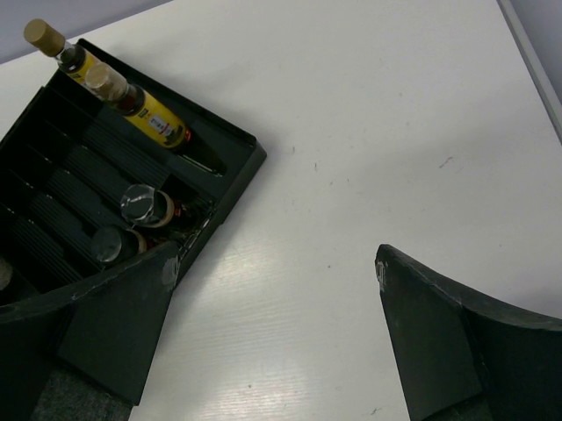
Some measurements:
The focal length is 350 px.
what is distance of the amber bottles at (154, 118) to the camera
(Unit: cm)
Around 39.5 centimetres
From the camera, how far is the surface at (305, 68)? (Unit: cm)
Around 45.8 centimetres
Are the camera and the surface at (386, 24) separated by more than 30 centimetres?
Yes
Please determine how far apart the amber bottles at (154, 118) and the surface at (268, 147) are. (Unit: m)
Around 0.140 metres
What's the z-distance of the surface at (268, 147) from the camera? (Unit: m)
Around 0.446 metres
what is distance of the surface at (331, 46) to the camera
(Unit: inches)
Around 18.0 inches
